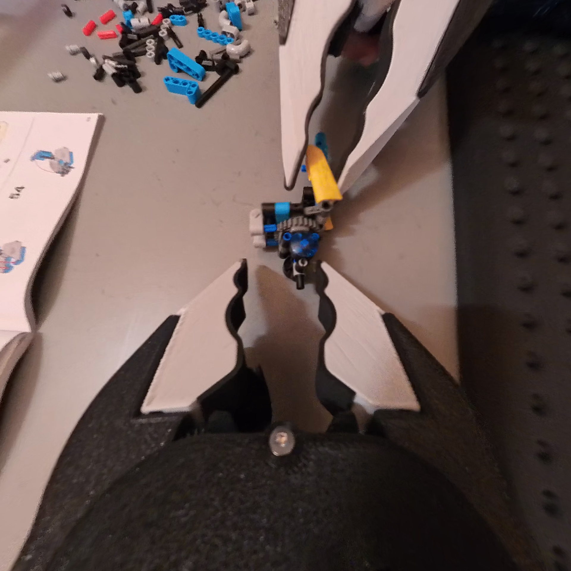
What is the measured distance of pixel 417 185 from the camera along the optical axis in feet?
0.598

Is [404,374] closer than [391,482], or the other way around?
[391,482]

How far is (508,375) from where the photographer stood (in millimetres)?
130

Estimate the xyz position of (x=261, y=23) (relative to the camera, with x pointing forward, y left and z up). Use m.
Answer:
(0.230, 0.023, 0.252)

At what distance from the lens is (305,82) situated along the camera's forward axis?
0.120m

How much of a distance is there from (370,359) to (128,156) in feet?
0.766

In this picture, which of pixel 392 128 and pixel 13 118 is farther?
pixel 13 118

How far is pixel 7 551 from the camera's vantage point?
0.421ft

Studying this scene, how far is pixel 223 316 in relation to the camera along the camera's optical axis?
0.091 m

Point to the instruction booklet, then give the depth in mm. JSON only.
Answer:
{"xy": [40, 197], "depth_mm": 180}

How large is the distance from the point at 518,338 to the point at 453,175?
12.3cm

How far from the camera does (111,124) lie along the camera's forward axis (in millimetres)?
203

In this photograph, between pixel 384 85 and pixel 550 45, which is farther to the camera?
pixel 550 45

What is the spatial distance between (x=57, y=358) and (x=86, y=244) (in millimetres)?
80

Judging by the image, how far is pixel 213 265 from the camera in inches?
6.67

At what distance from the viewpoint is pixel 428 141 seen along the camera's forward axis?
7.56 inches

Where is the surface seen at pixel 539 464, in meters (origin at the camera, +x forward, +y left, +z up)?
(0.118, -0.125, -0.088)

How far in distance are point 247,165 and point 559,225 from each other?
213 millimetres
